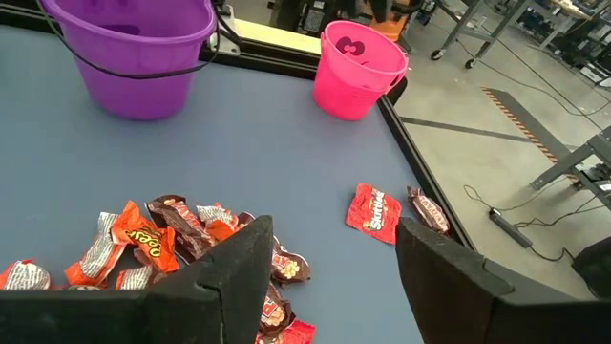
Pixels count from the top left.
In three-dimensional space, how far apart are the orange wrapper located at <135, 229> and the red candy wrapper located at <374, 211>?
Roughly 0.285 meters in a straight line.
